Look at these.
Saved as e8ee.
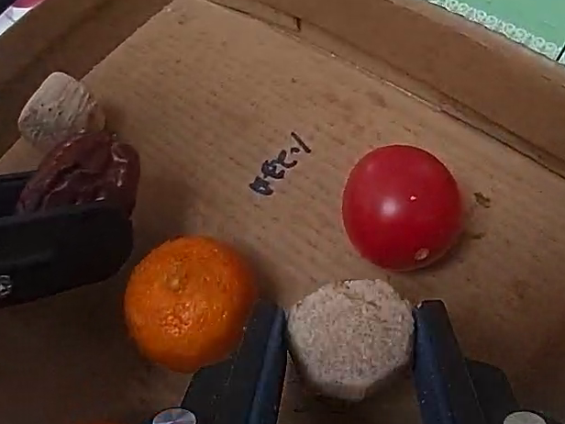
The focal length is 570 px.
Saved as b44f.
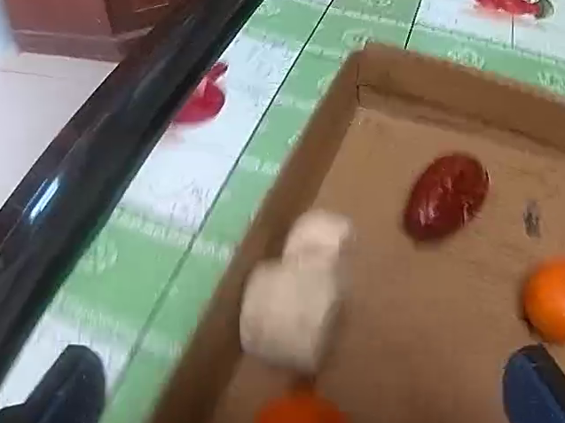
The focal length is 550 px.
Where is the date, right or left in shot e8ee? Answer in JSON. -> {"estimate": "left"}
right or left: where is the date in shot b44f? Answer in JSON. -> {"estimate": "right"}
